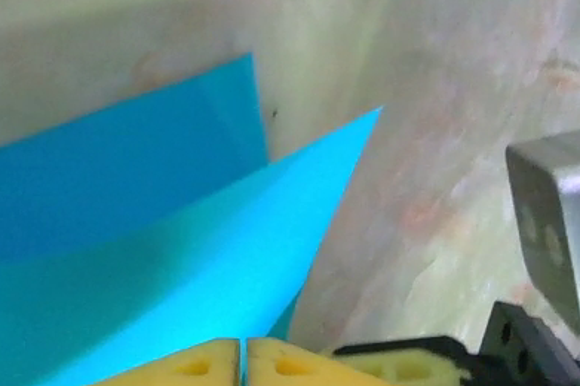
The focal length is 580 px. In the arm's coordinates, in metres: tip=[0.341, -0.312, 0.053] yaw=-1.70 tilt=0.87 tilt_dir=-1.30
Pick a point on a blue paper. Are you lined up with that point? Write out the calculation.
Blue paper: at (132, 235)
Going straight down, the gripper lands at: (105, 261)
Gap right in the image ≈ 0.007 m
Gap up in the image ≈ 0.004 m
Image right, in the arm's axes = (cos(yaw), sin(yaw)) = (cos(-1.70), sin(-1.70)) = (-0.129, -0.992)
Image up, in the arm's axes = (-sin(yaw), cos(yaw)) = (0.992, -0.129)
Move = gap right × image right + gap up × image up = 0.007 × (-0.129, -0.992) + 0.004 × (0.992, -0.129) = (0.003, -0.007) m
Goal = tip + move = (0.341, -0.312) + (0.003, -0.007) = (0.344, -0.319) m
Length of the move = √(0.003² + (-0.007)²) = 0.008 m
Lined up (within 0.02 m)? 0.008 < 0.02, so yes
